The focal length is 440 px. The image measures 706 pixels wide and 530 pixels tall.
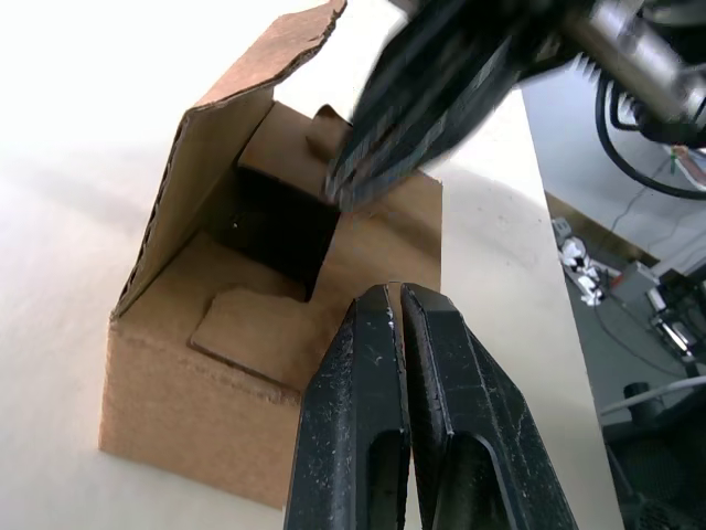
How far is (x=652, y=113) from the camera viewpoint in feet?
0.373

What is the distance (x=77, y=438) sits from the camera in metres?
0.106

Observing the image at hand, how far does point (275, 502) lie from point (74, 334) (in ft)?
0.239

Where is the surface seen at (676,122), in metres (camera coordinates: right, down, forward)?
(0.085, -0.037, 0.112)

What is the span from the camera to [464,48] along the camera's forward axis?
0.108 meters

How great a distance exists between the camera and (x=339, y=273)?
0.349 ft

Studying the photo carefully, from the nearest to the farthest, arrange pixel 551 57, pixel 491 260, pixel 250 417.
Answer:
pixel 250 417 → pixel 551 57 → pixel 491 260

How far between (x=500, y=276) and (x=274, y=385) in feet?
0.600

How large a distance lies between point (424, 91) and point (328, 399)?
0.076 m

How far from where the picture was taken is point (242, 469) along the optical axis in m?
0.104

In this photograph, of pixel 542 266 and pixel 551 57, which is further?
pixel 542 266

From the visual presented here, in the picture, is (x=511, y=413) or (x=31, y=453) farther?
(x=31, y=453)

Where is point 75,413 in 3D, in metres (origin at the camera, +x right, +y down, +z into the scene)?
(-0.070, 0.038, 0.109)

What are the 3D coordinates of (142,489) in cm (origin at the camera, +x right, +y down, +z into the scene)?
(-5.1, 5.5, 10.5)

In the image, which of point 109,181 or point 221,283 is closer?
point 221,283

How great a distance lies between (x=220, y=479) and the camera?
10.9 cm

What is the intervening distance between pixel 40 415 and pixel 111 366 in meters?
0.038

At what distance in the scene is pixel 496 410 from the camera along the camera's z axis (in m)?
0.061

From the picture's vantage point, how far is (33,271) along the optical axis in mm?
128

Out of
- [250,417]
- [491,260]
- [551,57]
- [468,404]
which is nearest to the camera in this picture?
[468,404]

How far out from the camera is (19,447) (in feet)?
0.327

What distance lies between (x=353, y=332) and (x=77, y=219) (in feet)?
0.396

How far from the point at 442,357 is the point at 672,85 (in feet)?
0.328
